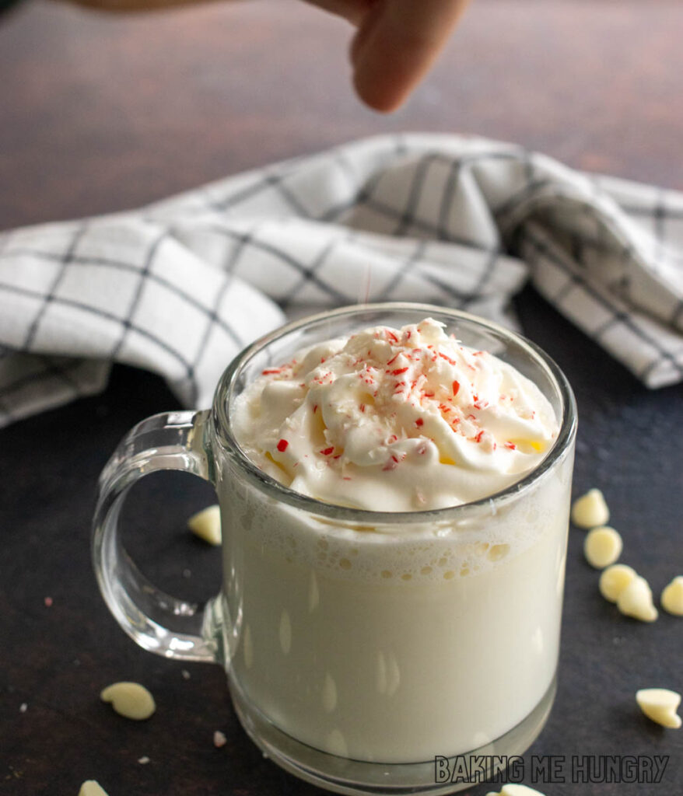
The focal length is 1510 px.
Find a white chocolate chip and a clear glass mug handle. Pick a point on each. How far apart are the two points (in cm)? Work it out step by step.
White chocolate chip: pixel (130, 699), depth ≈ 36.8 cm
Clear glass mug handle: pixel (121, 570), depth ≈ 36.6 cm
Gap in the image plane ≈ 3.2 cm
Depth gap = 36.8 − 36.6 = 0.2 cm
Distance = √(gap in the image plane² + depth gap²) = √(3.2² + 0.2²) = 3.2 cm
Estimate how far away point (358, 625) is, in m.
0.32
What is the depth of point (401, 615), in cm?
31.9
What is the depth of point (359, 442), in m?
0.32
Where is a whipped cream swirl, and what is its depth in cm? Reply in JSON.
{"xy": [394, 421], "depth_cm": 32.5}
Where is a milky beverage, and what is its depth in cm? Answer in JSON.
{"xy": [390, 583], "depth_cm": 31.4}
